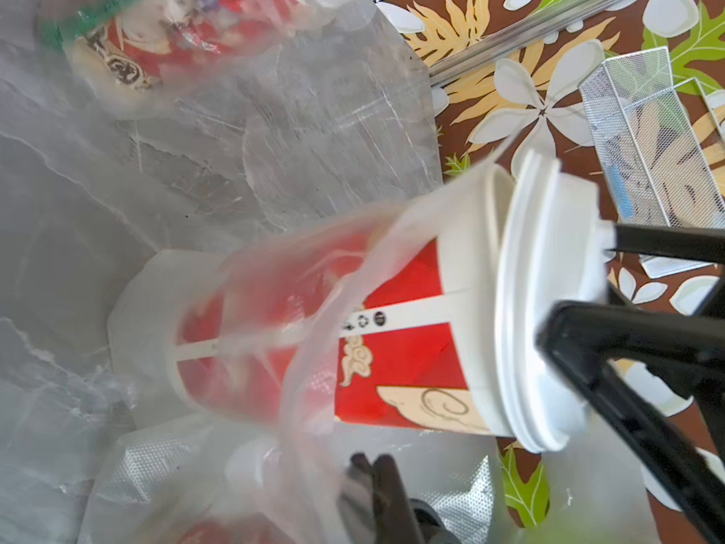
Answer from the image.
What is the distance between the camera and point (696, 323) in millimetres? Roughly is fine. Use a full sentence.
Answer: The camera is separated from point (696, 323) by 97 millimeters.
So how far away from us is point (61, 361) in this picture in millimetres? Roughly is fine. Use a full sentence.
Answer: The distance from the camera to point (61, 361) comes out to 232 millimeters.
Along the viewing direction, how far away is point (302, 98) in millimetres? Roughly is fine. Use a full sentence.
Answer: From the lens, point (302, 98) is about 451 millimeters away.
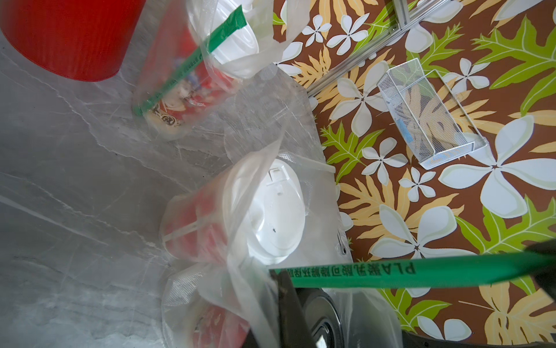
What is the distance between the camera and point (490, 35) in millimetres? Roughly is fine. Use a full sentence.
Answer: The camera is separated from point (490, 35) by 531 millimeters.
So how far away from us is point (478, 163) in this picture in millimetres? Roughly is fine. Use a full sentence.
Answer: The distance from the camera to point (478, 163) comes out to 517 millimeters.
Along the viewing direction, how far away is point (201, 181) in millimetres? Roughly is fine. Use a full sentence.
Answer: From the lens, point (201, 181) is about 326 millimeters away.
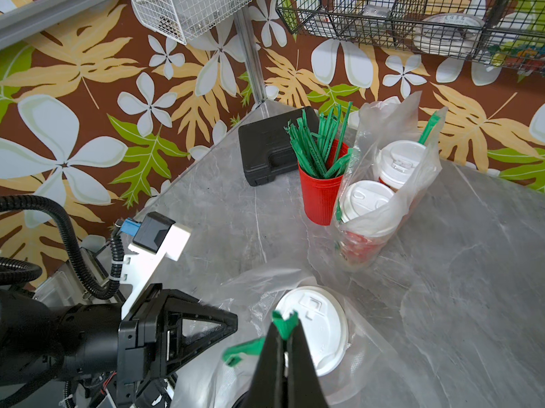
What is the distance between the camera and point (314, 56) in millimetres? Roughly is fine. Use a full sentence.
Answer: The camera is separated from point (314, 56) by 640 millimeters.
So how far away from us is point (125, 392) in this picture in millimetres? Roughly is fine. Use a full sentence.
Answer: The distance from the camera to point (125, 392) comes out to 191 millimeters.
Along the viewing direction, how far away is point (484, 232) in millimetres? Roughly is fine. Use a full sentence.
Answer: From the lens, point (484, 232) is about 453 millimeters away.
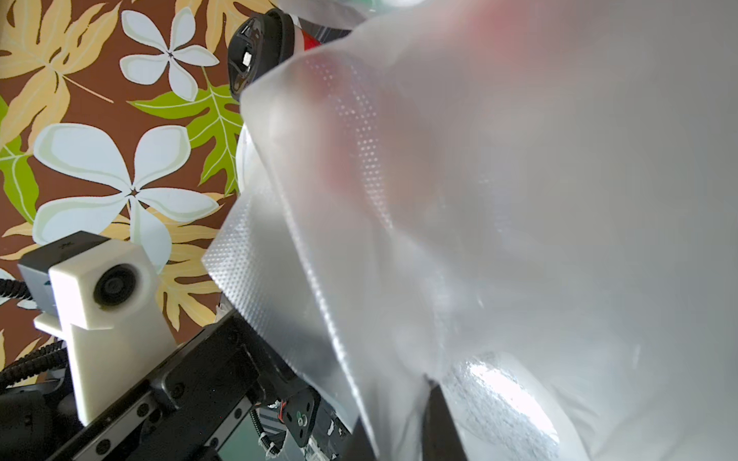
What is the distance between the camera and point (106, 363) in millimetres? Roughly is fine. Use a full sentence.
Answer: The camera is separated from point (106, 363) by 190 millimeters.
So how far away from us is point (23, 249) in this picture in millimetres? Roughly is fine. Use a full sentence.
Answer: The distance from the camera to point (23, 249) comes out to 563 millimeters.
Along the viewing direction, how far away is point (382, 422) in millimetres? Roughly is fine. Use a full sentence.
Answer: From the lens, point (382, 422) is about 72 millimeters away.
